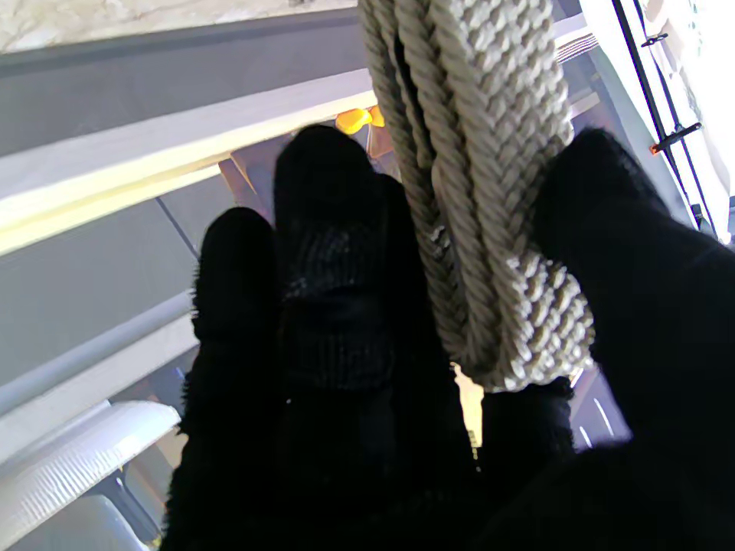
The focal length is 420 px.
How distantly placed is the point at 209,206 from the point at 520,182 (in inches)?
15.05

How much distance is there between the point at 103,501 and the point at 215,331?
12.37 inches

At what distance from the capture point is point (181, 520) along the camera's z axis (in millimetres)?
86

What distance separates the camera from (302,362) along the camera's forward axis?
0.271 ft

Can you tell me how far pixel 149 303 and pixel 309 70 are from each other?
0.330 metres

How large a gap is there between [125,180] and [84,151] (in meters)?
0.037

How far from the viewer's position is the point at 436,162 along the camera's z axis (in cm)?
9.1

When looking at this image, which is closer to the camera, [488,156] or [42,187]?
[488,156]

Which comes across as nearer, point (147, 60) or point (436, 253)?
point (436, 253)

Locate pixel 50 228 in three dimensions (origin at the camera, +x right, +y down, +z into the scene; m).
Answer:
(-0.246, -0.037, 0.352)

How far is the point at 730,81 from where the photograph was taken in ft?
9.089

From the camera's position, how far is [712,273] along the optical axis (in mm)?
55

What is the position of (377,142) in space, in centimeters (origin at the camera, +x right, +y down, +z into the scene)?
(1.4, -17.0, 53.7)

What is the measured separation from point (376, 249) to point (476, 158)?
0.092 ft

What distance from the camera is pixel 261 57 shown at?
1.610ft

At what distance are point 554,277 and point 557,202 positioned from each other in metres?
0.017

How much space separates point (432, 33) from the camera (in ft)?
0.285

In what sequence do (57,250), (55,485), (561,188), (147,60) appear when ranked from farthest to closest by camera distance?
1. (147,60)
2. (57,250)
3. (55,485)
4. (561,188)

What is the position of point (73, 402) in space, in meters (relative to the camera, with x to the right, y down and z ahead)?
(-0.214, 0.093, 0.330)

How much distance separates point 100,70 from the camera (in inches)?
15.83

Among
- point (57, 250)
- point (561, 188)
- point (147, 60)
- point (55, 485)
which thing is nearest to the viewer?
point (561, 188)

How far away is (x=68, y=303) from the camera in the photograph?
345mm
